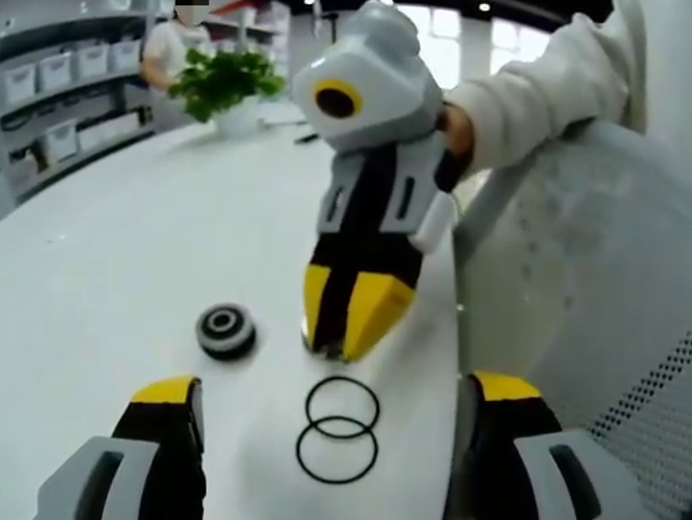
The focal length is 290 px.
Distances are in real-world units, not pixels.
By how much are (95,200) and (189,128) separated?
0.828 metres

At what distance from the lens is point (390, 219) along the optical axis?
0.148 meters

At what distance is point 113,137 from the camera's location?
5.463ft

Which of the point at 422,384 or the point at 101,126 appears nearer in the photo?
the point at 422,384

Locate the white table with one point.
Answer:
[66, 307]

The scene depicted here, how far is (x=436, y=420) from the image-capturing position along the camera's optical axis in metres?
0.147

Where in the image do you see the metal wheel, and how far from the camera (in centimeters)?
(225, 328), 17.5 centimeters

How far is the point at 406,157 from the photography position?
0.154 m

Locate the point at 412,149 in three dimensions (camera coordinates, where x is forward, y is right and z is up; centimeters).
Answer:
(15.3, 3.9, 6.3)

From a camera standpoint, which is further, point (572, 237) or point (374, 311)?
point (572, 237)

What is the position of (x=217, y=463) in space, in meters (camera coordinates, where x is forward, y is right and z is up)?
(0.117, -0.068, -0.114)

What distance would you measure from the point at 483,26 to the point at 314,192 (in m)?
5.542

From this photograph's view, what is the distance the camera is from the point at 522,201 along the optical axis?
0.836ft

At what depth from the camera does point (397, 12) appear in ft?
0.366

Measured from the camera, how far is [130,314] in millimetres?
200

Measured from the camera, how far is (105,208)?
385 millimetres

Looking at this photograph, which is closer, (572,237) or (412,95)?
(412,95)

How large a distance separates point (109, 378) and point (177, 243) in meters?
0.188

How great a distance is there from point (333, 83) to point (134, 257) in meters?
0.296
